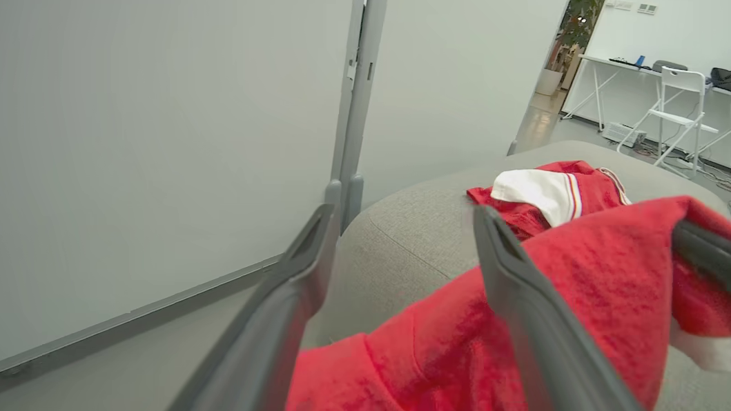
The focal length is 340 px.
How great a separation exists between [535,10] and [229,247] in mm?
1164

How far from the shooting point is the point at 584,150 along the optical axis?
3.107 feet

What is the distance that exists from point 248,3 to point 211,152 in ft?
0.748

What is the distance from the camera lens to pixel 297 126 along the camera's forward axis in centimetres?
63.8

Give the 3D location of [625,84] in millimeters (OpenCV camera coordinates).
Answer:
(2623, -1228, 3102)

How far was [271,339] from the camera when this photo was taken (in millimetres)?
70

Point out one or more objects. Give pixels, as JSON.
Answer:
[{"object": "fabric", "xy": [437, 361]}, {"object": "white chair", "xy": [679, 107]}]

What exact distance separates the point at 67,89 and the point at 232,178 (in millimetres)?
246

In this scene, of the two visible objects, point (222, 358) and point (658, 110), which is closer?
point (222, 358)

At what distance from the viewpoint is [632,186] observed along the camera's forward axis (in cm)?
68.1

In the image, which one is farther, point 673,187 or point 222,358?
point 673,187

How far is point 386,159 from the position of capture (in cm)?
86.8

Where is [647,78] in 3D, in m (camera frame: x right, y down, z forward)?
(2.729, -1.229, 2.930)

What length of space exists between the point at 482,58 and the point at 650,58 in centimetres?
325.5

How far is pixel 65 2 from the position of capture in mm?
356

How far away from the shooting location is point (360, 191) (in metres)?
0.834

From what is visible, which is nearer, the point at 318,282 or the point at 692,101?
the point at 318,282

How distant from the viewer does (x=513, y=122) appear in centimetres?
132.6
